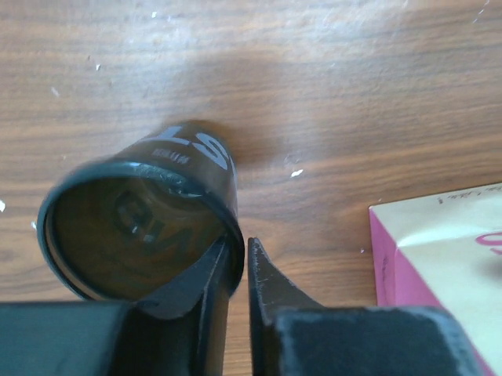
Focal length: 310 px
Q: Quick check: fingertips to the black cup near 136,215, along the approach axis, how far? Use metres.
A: 0.035 meters
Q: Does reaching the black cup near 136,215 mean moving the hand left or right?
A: Left
